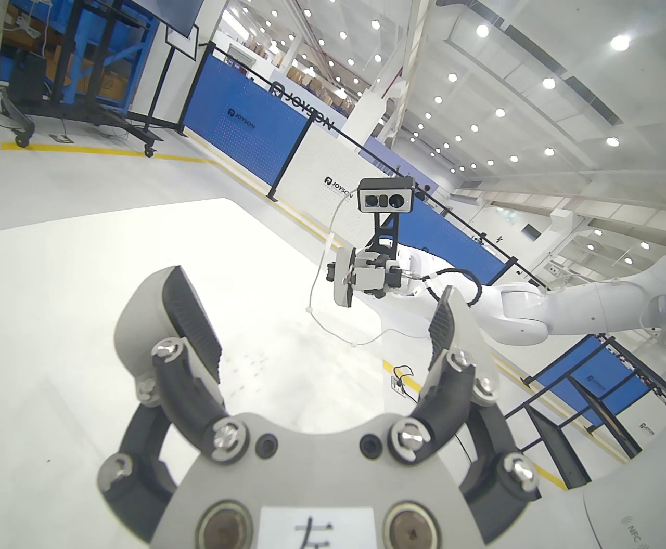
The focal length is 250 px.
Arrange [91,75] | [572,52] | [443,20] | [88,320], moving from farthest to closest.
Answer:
[443,20] > [572,52] > [91,75] > [88,320]

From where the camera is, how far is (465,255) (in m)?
3.065

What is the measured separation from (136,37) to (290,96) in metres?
1.595

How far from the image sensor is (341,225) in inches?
131.17

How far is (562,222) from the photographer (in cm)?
472.0

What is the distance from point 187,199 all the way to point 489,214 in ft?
22.069

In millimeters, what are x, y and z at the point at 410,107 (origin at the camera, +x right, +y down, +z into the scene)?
(2226, -4313, 6225)

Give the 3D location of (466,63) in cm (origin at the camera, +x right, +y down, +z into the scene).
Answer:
(249.1, -370.8, 406.1)

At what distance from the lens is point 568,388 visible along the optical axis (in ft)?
12.077

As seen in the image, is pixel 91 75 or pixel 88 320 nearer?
pixel 88 320

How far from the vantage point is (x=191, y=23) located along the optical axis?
199.5cm

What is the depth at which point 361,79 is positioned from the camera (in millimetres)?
6149

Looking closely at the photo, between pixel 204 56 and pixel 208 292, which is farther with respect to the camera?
pixel 204 56

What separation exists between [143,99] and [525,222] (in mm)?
7421

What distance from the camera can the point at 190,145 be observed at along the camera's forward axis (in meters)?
3.074

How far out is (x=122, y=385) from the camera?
9.43 inches

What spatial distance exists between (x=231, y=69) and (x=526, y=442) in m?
5.166
